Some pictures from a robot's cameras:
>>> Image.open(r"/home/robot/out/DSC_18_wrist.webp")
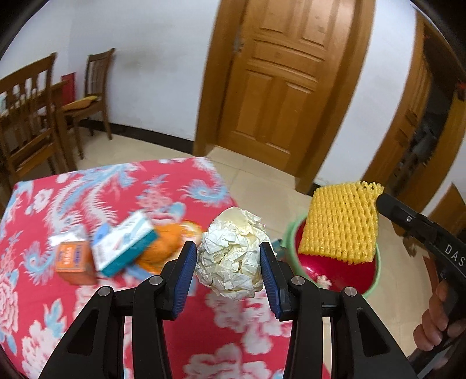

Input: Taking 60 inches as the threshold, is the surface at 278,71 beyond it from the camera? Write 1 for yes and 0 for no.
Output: 0
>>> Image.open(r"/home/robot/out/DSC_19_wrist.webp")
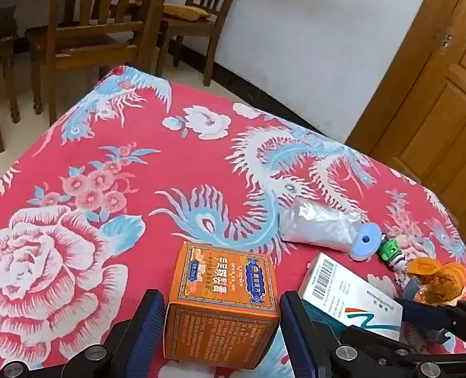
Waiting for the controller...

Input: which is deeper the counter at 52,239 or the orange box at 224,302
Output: the counter
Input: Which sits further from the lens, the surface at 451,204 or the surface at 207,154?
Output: the surface at 451,204
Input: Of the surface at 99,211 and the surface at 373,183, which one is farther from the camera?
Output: the surface at 373,183
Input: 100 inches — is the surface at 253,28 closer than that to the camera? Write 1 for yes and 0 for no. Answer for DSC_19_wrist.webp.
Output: 1
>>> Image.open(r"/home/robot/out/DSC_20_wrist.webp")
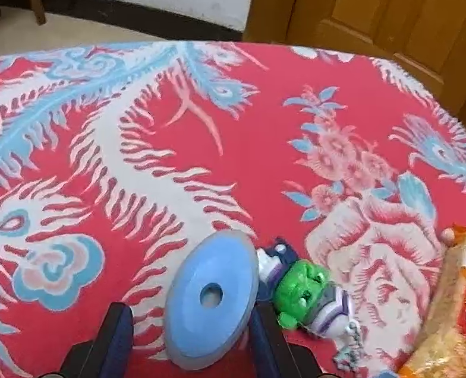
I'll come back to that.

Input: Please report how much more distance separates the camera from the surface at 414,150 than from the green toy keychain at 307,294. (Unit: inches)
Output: 4.0 inches
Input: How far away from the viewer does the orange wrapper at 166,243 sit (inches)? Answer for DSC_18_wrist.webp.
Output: 8.0 inches
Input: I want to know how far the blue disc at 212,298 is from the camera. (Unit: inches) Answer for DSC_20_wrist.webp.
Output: 5.0 inches
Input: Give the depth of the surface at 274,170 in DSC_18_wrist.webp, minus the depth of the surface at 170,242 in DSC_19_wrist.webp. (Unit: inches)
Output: 51.9 inches
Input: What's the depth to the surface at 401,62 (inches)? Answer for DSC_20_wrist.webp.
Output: 50.4 inches
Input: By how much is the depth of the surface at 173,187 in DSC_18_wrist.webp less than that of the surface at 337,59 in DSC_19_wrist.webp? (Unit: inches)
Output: 37.3 inches
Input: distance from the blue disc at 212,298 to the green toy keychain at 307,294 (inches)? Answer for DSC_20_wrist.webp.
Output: 1.3 inches
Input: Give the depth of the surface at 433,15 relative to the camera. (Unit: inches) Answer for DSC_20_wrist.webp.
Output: 43.4 inches
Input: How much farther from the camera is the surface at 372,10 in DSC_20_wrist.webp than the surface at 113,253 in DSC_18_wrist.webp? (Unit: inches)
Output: 41.2 inches
